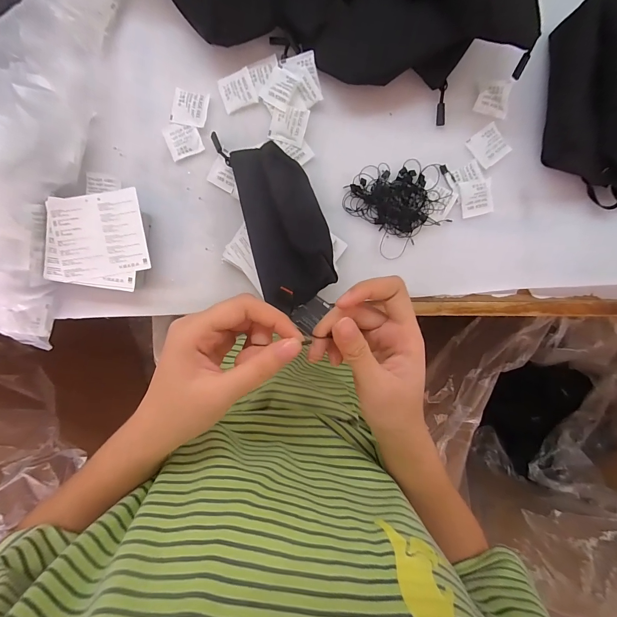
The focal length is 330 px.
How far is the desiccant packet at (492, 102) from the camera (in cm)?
37.9
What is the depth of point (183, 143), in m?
0.38
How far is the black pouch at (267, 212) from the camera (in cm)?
32.8
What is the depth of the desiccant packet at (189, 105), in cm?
37.3
